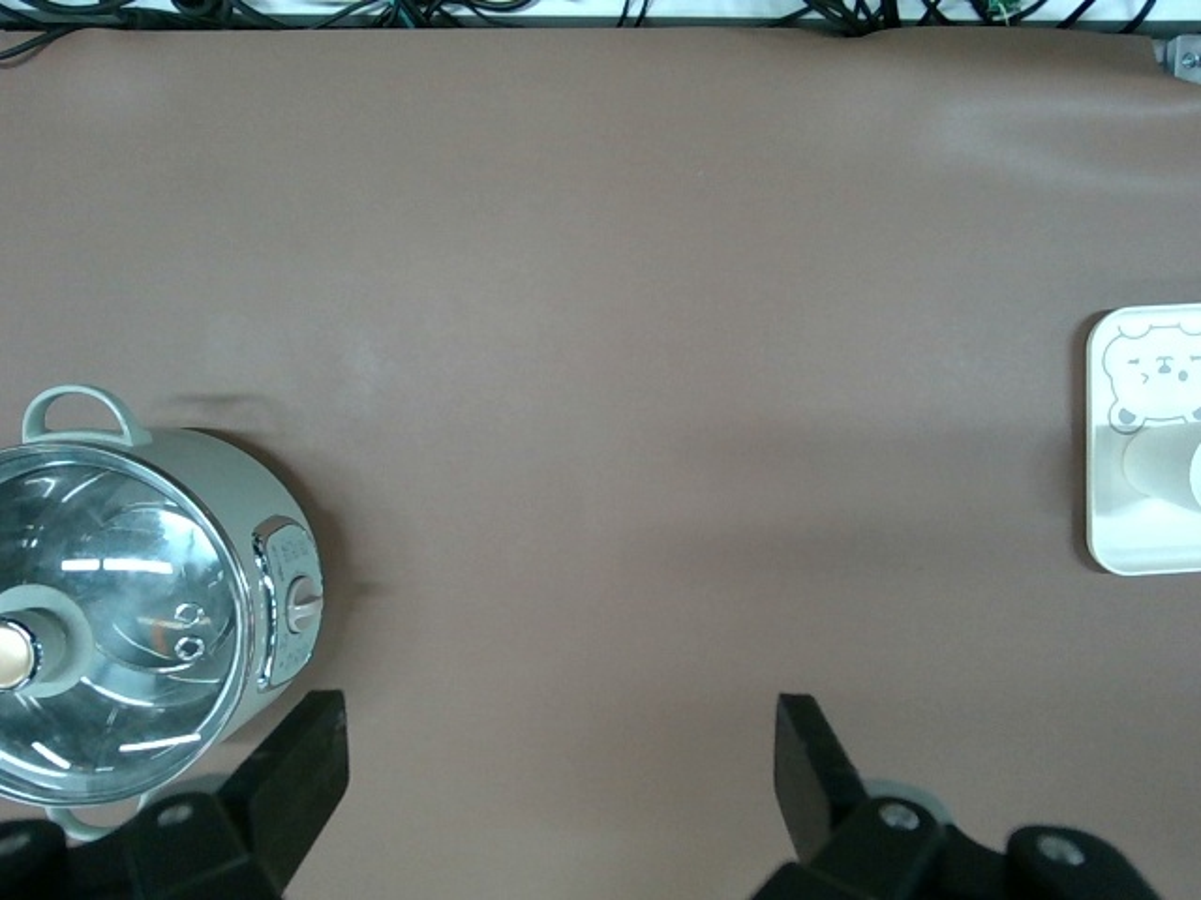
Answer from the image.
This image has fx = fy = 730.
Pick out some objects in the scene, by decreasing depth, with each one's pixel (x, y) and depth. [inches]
- white plastic tray: [1143, 364], 23.4 in
- electric cooking pot: [160, 589], 20.7 in

